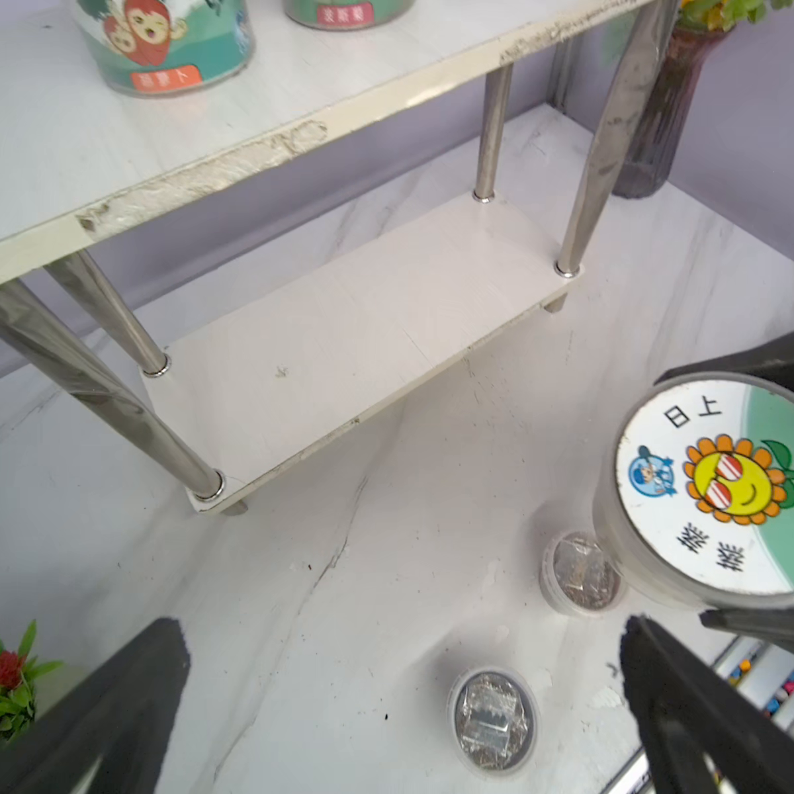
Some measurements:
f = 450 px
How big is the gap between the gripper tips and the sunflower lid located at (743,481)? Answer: Approximately 14.2 cm.
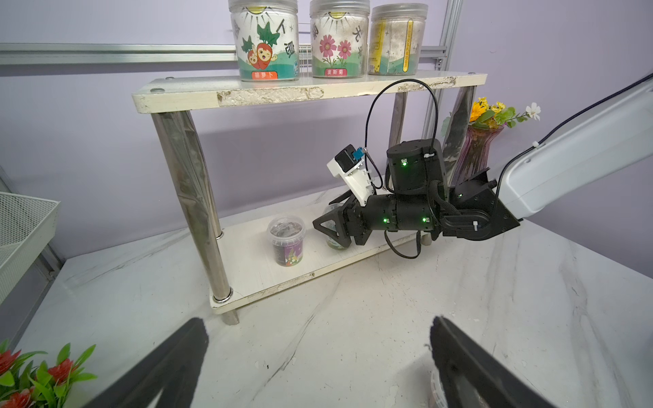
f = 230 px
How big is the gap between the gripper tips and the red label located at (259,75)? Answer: Approximately 28.2 cm.
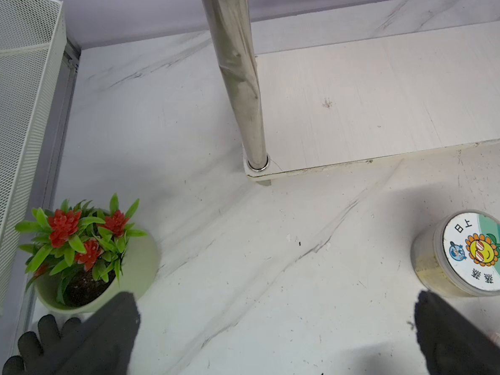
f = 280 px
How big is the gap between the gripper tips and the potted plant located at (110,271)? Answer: Approximately 27.5 cm.
